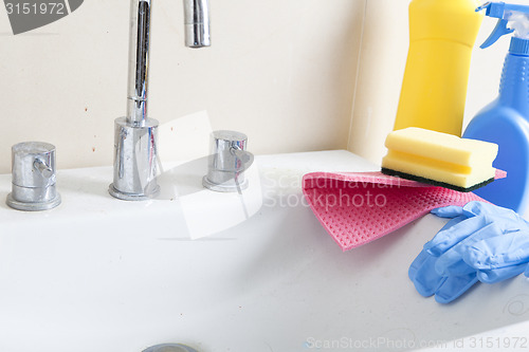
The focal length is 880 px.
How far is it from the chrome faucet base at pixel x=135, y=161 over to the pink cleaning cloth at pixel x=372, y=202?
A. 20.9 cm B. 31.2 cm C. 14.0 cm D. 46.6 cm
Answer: A
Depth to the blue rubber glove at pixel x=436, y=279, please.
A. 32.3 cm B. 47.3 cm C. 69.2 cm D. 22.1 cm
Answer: C
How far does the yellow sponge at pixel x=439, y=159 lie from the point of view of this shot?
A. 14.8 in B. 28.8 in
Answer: B
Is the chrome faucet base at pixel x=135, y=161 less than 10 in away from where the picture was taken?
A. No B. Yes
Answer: A
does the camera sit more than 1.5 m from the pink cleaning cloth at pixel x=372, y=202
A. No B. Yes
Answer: A
